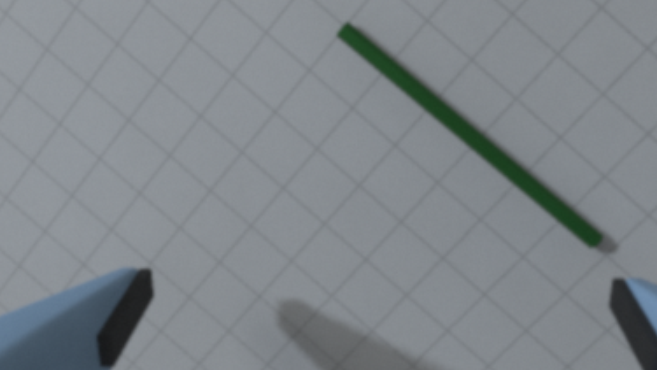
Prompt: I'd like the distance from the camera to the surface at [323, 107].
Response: Close to 4.9 inches.

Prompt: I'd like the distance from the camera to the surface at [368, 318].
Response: Close to 5.3 inches.

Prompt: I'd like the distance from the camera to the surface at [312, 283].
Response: Close to 5.3 inches.

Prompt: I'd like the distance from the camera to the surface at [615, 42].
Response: Close to 4.4 inches.

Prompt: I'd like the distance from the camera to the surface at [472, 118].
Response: Close to 4.7 inches.

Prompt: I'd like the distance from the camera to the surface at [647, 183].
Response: Close to 4.6 inches.

